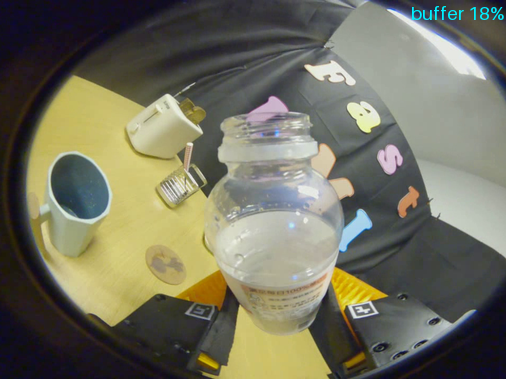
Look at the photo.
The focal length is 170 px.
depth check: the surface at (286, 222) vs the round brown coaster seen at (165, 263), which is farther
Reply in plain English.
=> Of the two, the surface at (286, 222) and the round brown coaster seen at (165, 263), the farther is the round brown coaster seen at (165, 263).
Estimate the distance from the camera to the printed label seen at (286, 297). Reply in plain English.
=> The z-distance from the camera to the printed label seen at (286, 297) is 6.6 cm.
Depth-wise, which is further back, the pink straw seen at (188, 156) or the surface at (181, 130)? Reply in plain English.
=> For the pink straw seen at (188, 156) versus the surface at (181, 130), the deeper object is the surface at (181, 130).
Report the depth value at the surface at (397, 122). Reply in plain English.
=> The estimated depth of the surface at (397, 122) from the camera is 88.5 cm.
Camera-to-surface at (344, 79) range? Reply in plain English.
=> The distance from the camera to the surface at (344, 79) is 85.4 cm.
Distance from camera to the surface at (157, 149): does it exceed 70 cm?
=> No
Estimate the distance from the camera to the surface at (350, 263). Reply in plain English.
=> The surface at (350, 263) is at a depth of 76.3 cm.
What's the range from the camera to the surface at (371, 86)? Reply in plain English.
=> The range from the camera to the surface at (371, 86) is 87.5 cm.
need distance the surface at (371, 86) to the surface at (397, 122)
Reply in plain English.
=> The surface at (371, 86) and the surface at (397, 122) are 39.7 cm apart.
